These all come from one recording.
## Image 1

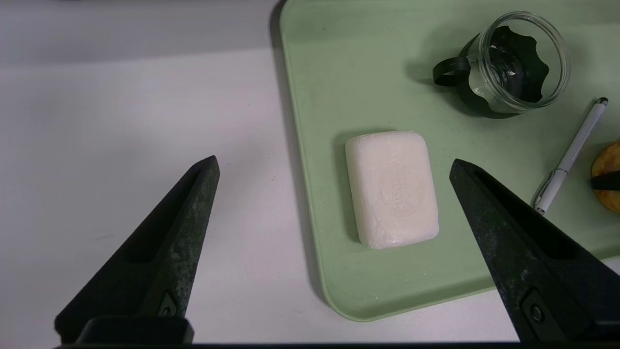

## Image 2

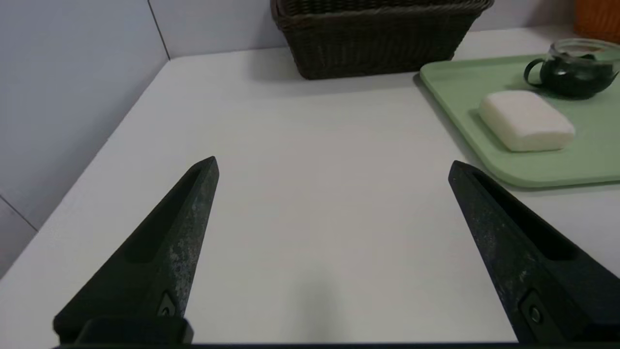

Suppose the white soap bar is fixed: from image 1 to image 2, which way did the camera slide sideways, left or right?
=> left
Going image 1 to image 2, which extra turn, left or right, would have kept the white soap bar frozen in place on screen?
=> right
